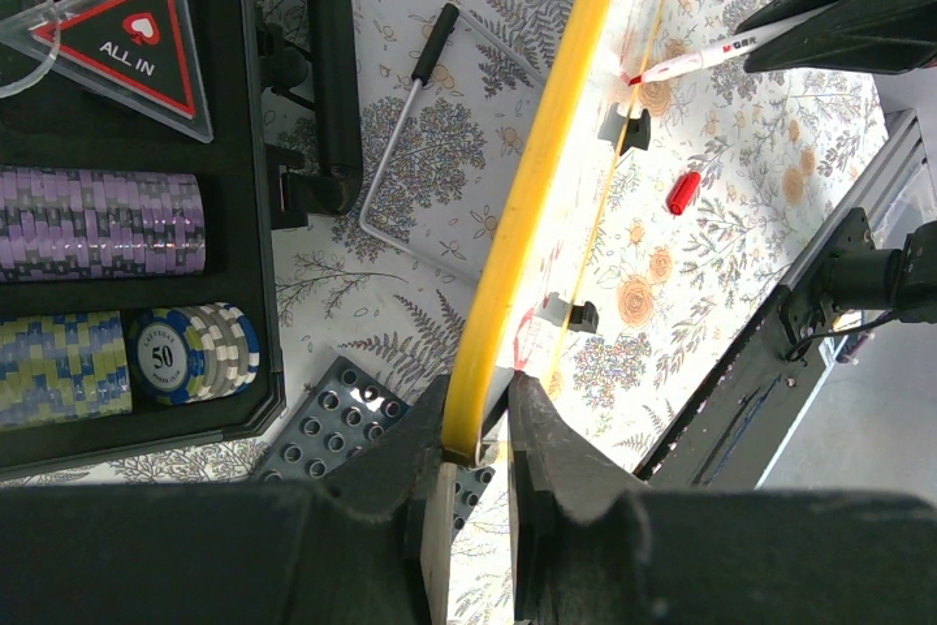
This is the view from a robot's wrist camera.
fingertip advance needed to reach the white marker: 7.2 in
left/right shift for the black case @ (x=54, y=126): 6.2 in to the left
the white marker L-R distance from jaws: 4.6 in to the right
the red cap @ (x=686, y=185) along-axis offset from fingertips: 11.9 in
forward gap from the fingertips along the tool axis to the black case: 3.9 in
